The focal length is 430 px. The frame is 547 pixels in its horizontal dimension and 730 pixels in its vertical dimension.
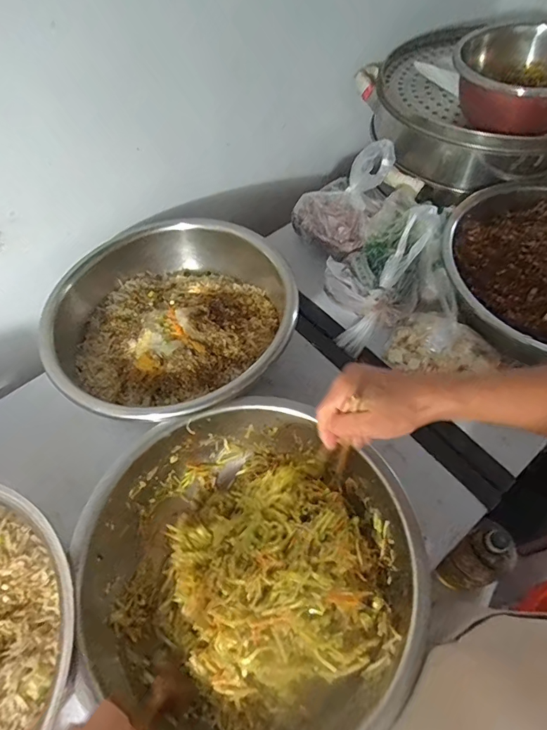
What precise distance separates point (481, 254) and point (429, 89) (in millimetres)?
433

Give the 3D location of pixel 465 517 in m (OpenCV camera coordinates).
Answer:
(0.278, 0.221, 0.615)

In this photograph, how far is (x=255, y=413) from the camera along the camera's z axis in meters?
0.576

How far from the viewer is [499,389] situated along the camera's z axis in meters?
0.378

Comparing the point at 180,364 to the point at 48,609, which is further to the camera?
the point at 180,364

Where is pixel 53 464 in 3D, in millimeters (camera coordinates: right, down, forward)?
(-361, 163, 696)

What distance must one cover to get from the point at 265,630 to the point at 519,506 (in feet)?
4.111

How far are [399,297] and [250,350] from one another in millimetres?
270

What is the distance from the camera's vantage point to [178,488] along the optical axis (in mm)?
605

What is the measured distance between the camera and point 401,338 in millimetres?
725

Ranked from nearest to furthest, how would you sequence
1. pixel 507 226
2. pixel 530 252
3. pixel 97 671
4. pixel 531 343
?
pixel 97 671 < pixel 531 343 < pixel 530 252 < pixel 507 226

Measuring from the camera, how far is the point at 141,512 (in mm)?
573

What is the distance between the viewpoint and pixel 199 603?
1.569ft

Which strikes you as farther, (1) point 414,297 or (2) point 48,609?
(1) point 414,297

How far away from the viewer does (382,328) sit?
734mm

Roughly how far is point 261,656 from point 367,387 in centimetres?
29.7

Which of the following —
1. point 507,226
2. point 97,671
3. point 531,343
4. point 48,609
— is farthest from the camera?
point 507,226

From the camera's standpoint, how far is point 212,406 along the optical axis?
0.563 metres

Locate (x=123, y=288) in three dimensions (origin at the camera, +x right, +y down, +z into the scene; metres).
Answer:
(-0.279, -0.142, 0.789)

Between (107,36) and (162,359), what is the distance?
1087 mm

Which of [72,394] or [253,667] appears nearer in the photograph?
[253,667]

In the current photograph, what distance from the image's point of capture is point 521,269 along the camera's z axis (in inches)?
27.54

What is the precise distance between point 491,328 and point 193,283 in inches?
19.93
